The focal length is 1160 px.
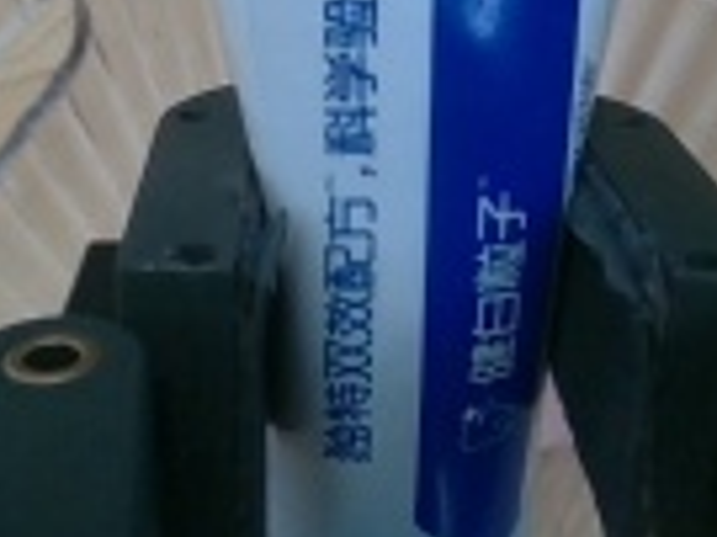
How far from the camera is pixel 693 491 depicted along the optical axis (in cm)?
8.5

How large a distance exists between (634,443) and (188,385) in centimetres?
3.2

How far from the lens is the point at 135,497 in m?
0.064

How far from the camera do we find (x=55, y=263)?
8.37 inches

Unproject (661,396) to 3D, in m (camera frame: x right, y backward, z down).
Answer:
(0.021, -0.082, 0.009)

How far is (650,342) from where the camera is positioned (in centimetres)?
8.1

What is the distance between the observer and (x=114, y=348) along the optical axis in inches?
3.01

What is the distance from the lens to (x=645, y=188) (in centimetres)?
9.2

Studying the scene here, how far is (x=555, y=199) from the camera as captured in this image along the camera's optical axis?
0.292 feet

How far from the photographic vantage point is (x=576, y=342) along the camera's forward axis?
9.2cm

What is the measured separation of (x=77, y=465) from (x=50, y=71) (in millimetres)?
175

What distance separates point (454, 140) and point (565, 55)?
0.010 meters

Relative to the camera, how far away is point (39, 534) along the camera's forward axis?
61mm

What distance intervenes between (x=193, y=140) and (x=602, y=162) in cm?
3.5

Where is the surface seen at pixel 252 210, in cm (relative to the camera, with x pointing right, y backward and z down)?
(-0.8, -8.9, -0.5)

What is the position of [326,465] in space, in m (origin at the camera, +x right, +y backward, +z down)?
(-0.003, -0.093, 0.016)

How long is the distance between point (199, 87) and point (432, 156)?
0.483 ft
